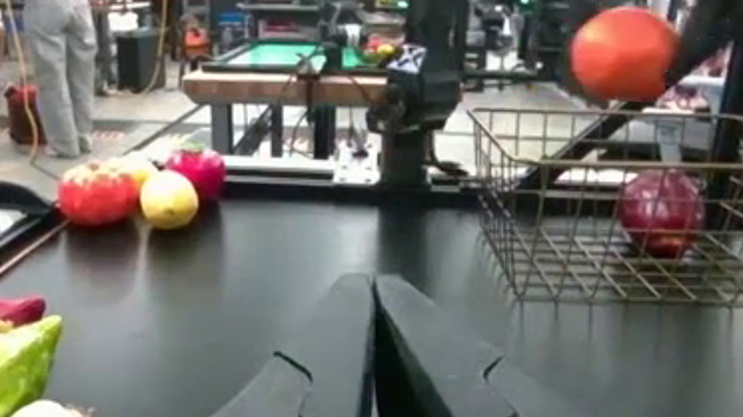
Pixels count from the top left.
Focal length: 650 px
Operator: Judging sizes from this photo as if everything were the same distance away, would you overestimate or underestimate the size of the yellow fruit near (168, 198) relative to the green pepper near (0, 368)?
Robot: Underestimate
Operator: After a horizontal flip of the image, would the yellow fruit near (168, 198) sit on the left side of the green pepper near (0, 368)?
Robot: Yes
